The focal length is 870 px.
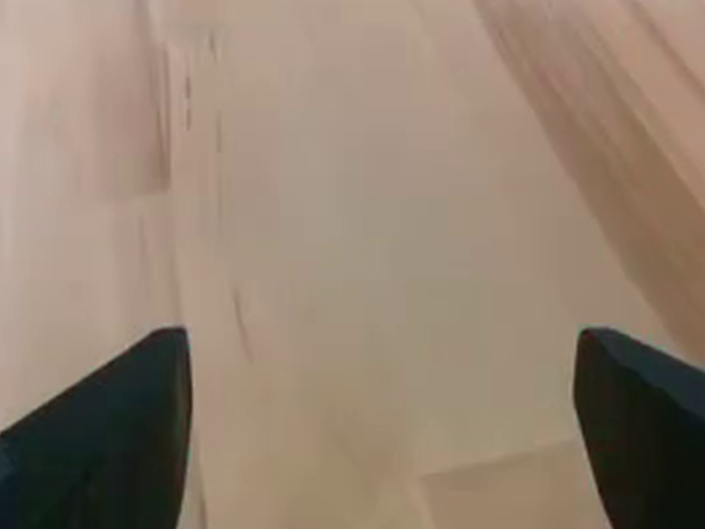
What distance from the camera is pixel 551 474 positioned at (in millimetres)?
191

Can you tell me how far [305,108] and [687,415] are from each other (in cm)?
20.4

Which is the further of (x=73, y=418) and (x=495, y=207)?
(x=495, y=207)

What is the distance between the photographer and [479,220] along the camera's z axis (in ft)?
0.782

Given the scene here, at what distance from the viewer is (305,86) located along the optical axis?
0.917ft

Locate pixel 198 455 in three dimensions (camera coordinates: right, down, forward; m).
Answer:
(-0.035, 0.043, 0.199)

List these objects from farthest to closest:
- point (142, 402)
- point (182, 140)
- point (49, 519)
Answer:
point (182, 140) → point (142, 402) → point (49, 519)

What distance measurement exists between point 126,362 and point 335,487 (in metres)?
0.108

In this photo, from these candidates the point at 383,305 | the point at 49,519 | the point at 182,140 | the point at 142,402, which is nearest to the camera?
the point at 49,519

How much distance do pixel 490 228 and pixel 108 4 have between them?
0.177 m

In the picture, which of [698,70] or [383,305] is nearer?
[383,305]

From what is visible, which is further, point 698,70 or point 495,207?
point 698,70

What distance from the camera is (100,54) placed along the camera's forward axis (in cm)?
29.8

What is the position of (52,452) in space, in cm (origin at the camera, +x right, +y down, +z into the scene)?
(-2.5, 1.5, 7.1)

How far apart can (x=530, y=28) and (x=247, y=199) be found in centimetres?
11.6

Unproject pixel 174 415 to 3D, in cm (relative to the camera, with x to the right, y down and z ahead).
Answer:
(-1.9, 1.6, 9.4)

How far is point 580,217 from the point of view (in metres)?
0.237

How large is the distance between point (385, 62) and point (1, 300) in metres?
0.141

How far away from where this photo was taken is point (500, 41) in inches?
11.33

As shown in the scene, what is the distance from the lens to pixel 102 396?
83mm

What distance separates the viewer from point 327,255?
234mm

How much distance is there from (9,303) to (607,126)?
17.7 cm

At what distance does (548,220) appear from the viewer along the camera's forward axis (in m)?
0.237
